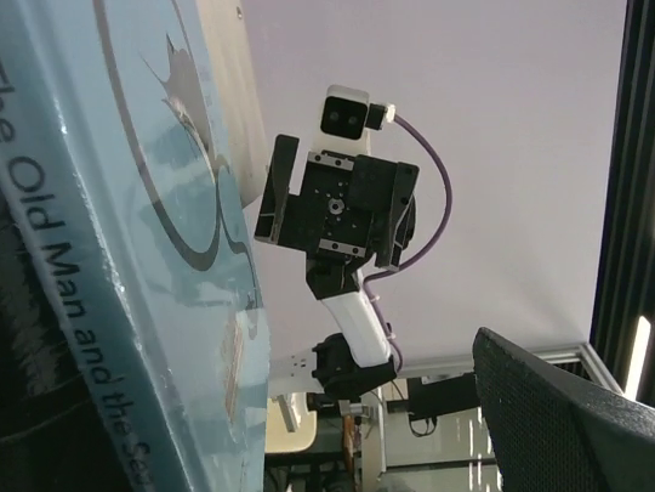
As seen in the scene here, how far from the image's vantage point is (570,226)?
0.983 m

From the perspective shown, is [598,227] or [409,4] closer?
[409,4]

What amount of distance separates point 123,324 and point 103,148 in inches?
1.18

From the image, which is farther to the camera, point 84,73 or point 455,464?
point 455,464

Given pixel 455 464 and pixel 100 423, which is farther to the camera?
pixel 455 464

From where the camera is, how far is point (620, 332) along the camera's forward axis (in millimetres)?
2989

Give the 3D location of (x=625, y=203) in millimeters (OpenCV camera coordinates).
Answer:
(1740, -248, 2742)

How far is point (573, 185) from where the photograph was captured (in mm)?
947

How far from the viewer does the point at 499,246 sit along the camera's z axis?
1.010 metres

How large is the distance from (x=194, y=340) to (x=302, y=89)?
32.94 inches

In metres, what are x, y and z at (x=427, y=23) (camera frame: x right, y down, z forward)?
(0.174, -0.386, 0.835)

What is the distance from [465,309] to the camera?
1.083 meters

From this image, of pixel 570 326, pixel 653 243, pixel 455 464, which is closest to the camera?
pixel 570 326

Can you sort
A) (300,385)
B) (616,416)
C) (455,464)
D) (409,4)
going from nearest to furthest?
(616,416)
(300,385)
(409,4)
(455,464)

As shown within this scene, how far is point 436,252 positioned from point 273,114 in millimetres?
441

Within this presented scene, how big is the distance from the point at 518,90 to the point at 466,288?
42.4 cm

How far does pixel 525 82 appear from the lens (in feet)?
2.854

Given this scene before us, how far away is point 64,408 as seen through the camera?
0.083 metres

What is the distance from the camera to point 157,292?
0.095 metres

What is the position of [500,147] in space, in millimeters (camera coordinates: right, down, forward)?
(335, -190, 922)

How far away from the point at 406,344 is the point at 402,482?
3477mm

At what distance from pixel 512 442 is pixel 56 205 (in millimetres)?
107

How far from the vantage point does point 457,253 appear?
3.358 feet
